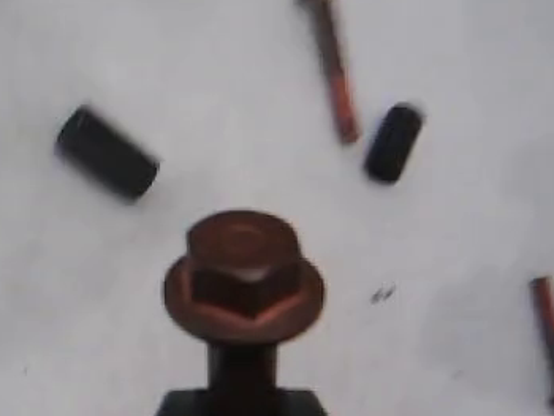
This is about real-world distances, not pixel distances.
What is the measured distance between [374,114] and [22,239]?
0.16m

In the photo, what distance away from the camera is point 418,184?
13.63 inches

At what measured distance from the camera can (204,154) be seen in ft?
0.92

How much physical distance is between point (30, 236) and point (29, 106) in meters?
0.04

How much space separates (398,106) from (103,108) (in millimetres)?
131

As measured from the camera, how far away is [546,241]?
1.312ft

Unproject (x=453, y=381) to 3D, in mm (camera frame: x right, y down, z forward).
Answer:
(78, 78, 352)

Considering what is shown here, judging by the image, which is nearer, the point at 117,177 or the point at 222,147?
the point at 117,177

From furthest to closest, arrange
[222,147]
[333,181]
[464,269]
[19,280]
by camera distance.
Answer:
[464,269]
[333,181]
[222,147]
[19,280]

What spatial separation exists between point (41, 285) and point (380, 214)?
0.492 ft

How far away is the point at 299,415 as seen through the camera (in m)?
0.10

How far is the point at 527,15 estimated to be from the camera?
39.8 cm

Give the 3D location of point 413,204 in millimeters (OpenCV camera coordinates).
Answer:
(59, -1, 344)

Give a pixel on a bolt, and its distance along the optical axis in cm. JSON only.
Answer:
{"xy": [244, 283], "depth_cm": 8.9}

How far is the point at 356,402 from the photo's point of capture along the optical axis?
31.7 centimetres

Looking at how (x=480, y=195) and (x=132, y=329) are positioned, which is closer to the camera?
(x=132, y=329)

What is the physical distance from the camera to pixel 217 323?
0.301 feet

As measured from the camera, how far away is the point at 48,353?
0.24m
